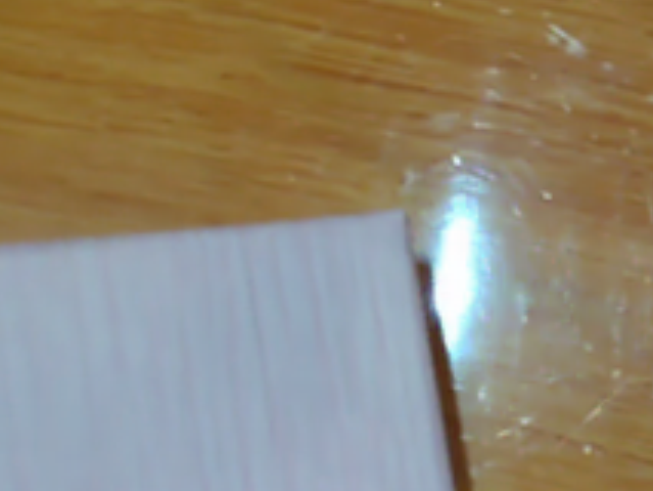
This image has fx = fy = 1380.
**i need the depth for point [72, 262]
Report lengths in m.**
0.20 meters

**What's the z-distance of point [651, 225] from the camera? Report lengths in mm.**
234 millimeters

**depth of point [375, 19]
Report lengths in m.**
0.25 meters

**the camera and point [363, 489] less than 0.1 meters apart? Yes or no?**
no

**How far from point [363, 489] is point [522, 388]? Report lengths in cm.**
5 centimeters

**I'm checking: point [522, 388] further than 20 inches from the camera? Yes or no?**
no

